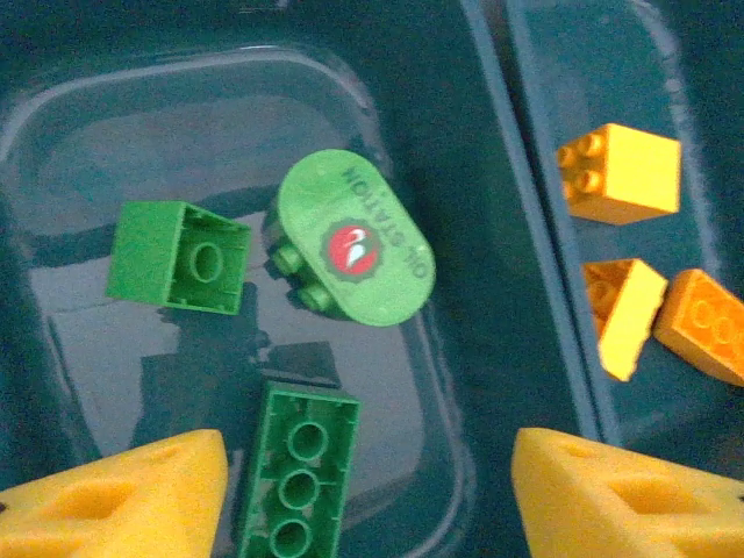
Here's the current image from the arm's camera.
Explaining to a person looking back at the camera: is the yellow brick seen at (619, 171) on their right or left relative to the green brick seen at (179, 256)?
left

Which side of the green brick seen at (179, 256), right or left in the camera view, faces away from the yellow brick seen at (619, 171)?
left

